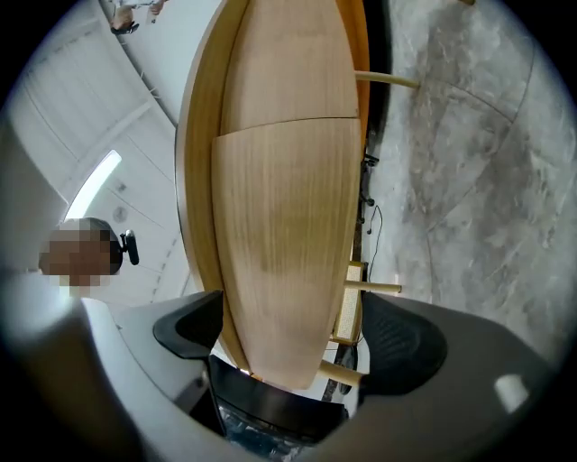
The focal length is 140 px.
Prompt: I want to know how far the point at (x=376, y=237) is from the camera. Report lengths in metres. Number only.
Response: 1.07

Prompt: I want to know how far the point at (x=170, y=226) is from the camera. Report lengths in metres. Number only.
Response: 1.94

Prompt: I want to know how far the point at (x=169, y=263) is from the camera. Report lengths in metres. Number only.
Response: 1.91

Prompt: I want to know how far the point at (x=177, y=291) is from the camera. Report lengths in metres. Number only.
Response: 1.84

